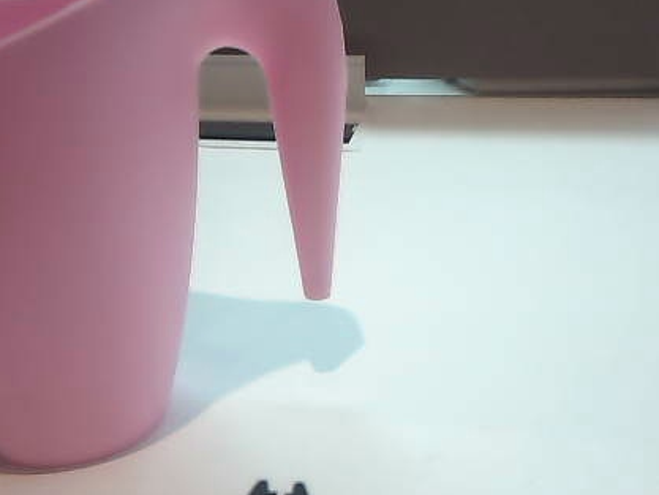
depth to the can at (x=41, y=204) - 0.237 m
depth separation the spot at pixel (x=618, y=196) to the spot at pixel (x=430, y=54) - 0.193 m
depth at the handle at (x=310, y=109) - 0.269 m
